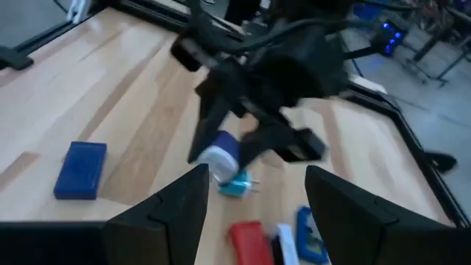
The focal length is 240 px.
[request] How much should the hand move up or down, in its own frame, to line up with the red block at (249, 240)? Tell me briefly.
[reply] 13.8 cm down relative to the gripper axis.
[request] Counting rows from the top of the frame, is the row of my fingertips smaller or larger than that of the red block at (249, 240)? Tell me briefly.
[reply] The row number is smaller for the fingertips.
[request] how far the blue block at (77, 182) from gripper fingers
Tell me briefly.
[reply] About 20.6 cm.
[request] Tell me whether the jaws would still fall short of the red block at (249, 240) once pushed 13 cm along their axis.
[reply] Nope.
